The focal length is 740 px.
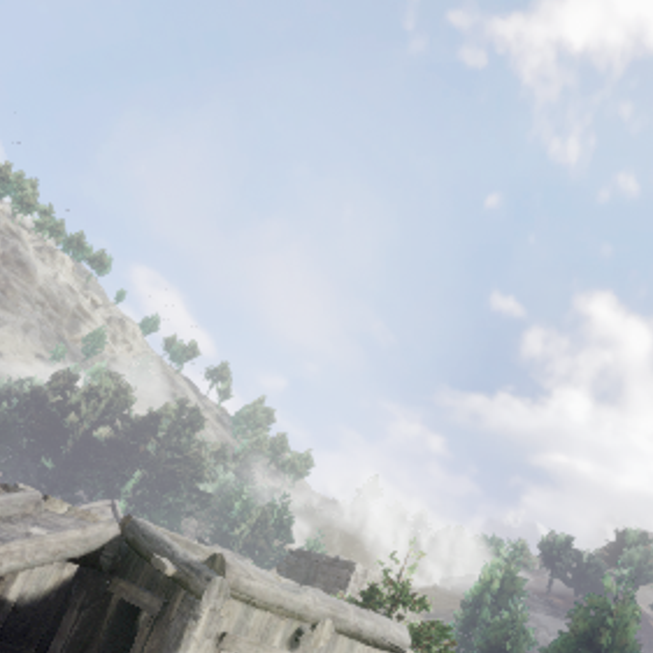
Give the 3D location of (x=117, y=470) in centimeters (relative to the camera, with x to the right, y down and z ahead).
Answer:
(-1614, 1245, 6555)

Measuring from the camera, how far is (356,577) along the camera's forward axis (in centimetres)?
3260

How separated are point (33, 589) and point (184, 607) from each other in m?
9.59

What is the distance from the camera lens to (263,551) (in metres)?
73.7

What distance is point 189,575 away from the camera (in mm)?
10567

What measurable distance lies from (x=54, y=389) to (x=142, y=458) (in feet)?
80.6

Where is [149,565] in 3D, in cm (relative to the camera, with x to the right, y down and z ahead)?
(-240, 356, 1135)

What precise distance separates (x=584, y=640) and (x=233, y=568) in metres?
22.1

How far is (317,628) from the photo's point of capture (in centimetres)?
1146

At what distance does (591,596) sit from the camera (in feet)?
91.1

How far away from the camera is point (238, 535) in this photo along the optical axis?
7291 centimetres

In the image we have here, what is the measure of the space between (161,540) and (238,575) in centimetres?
147

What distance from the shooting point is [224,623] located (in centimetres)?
1046

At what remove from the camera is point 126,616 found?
37.2 feet

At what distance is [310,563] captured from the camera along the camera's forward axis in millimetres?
34399

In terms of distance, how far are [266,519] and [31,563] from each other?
2611 inches

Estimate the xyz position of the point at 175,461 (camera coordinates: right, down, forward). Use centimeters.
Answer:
(-1195, 1211, 6708)

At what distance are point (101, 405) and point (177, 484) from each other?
29.6 ft
